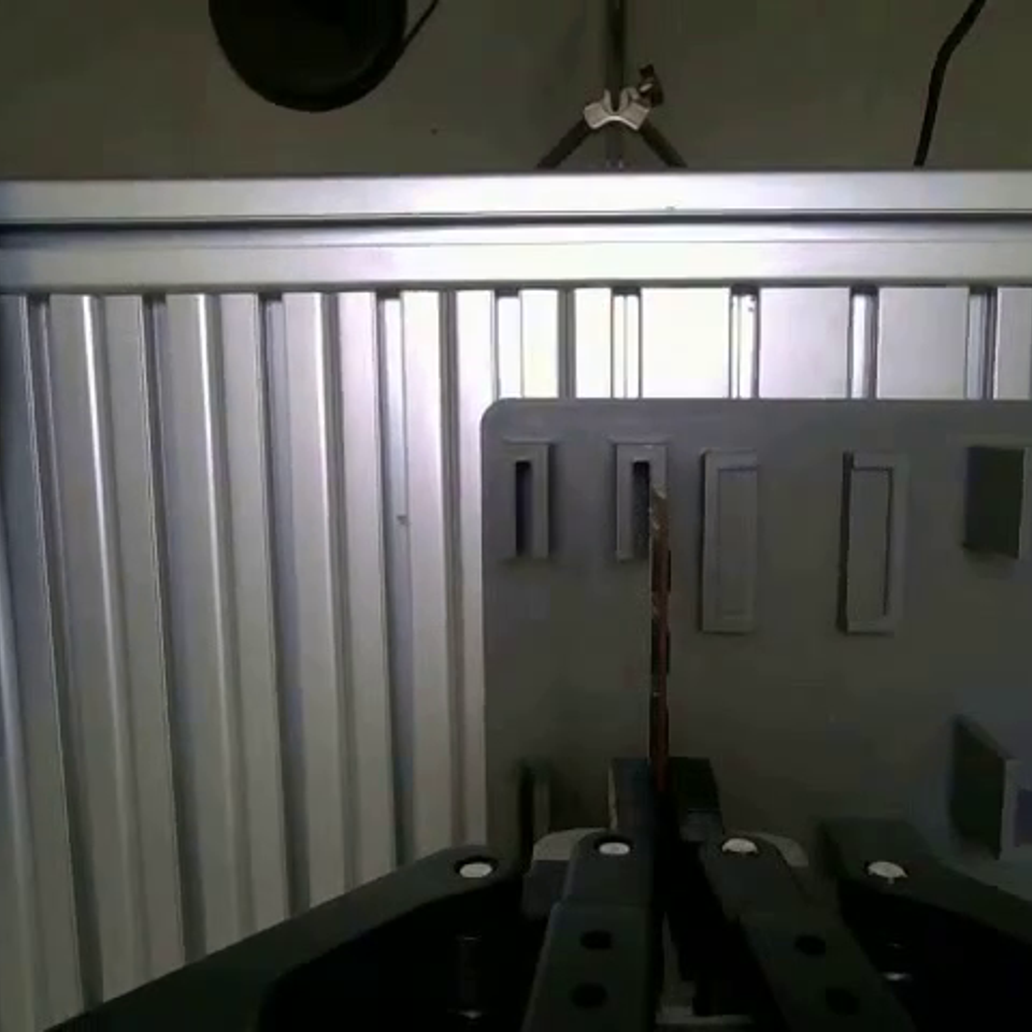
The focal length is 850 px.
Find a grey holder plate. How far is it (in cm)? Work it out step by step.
Location: (854, 646)
Opposite edges: (817, 403), (817, 815)
Size in pixels = 815 - 403 = 412 px
True size ~ 14.0 cm
Distance from the camera = focal length * true size / size in pixels = 850 * 14.0 / 412 = 28.9 cm
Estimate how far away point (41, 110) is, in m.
1.067
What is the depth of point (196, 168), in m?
1.071
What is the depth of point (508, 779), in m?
0.287
